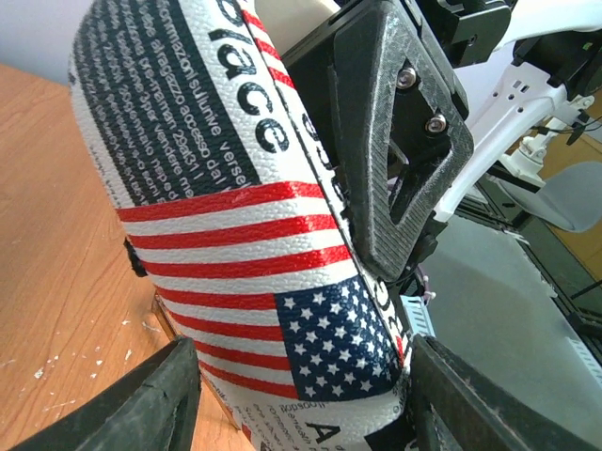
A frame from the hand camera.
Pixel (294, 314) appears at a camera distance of 8.6 cm.
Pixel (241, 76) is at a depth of 8.1 cm.
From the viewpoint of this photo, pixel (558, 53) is 37.8 cm away.
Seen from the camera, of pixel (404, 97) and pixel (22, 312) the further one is pixel (22, 312).
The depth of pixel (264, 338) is 9.0 cm.
